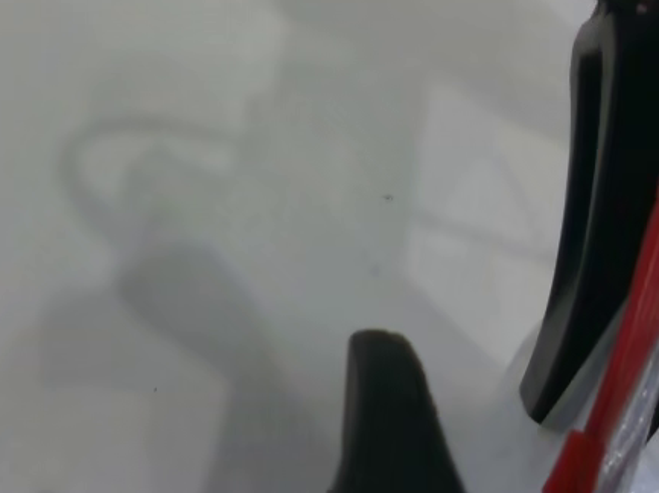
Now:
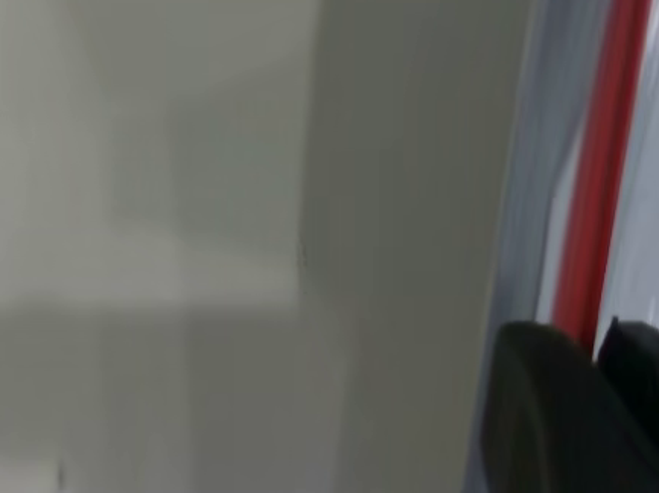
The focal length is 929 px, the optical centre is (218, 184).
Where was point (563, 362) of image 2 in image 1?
on the gripper
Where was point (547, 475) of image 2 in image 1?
on the gripper
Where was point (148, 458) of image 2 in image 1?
out of view
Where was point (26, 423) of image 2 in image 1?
out of view
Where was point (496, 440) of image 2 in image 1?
on the gripper
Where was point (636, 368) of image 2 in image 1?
on the gripper
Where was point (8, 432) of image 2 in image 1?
out of view
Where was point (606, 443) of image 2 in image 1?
on the gripper
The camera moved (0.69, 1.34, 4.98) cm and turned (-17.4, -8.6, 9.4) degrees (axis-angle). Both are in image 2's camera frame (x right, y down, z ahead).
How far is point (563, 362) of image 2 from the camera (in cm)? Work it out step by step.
Same point in image 1: it moves with the camera, so can't triangulate
Estimated depth ≈ 11.4 cm
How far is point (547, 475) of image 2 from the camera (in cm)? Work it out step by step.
Same point in image 1: it moves with the camera, so can't triangulate
Estimated depth ≈ 9.2 cm
